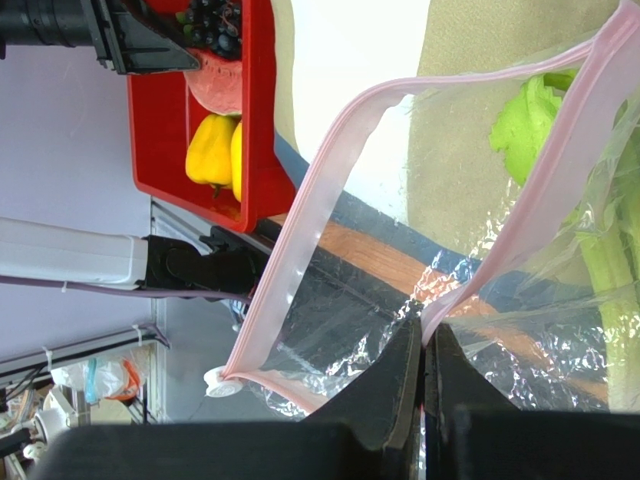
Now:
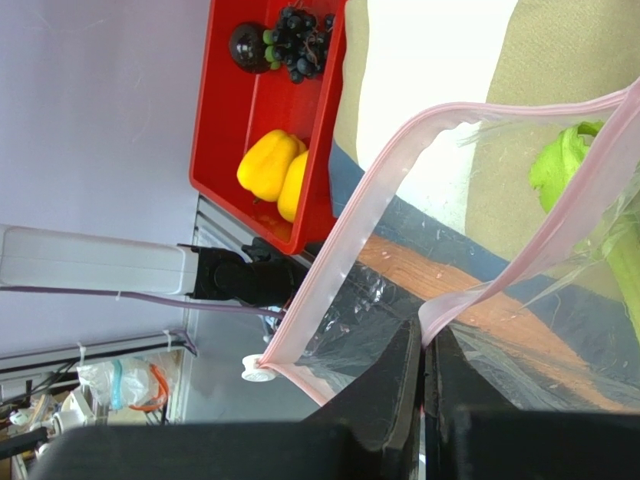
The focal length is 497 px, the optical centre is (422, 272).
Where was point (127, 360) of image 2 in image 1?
[98, 356]
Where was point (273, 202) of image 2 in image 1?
[227, 188]
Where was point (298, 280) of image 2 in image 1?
[258, 269]
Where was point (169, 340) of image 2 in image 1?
[139, 335]
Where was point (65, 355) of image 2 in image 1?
[31, 362]
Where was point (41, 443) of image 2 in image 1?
[25, 445]
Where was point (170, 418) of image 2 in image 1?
[152, 411]
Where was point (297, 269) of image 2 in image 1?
[255, 255]
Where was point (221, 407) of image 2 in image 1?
[199, 395]
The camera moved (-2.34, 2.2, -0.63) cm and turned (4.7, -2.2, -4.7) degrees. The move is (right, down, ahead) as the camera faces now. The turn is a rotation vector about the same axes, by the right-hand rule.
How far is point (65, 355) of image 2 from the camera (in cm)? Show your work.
In image 1: (31, 362)
Lens distortion: small
Corrected for the turn = (31, 362) rotated by (-4.7, 2.2, 4.7) degrees = (48, 370)
Parallax in x = 48 - 65 = -17 px
Pixels from centre = 48 - 422 = -374 px
Depth = (focal length × move right - pixels from centre × move ahead) / parallax = (497 × (-2.34) - (-374) × (-0.63)) / (-17) = (-1162.98 - 235.62) / (-17) = -1398.6 / (-17) = 82.3 cm
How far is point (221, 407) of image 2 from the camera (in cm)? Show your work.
In image 1: (199, 395)
Lens distortion: small
Corrected for the turn = (199, 395) rotated by (-4.7, 2.2, 4.7) degrees = (206, 418)
Parallax in x = 206 - 221 = -15 px
Pixels from centre = 206 - 422 = -216 px
Depth = (focal length × move right - pixels from centre × move ahead) / parallax = (497 × (-2.34) - (-216) × (-0.63)) / (-15) = (-1162.98 - 136.08) / (-15) = -1299.06 / (-15) = 86.6 cm
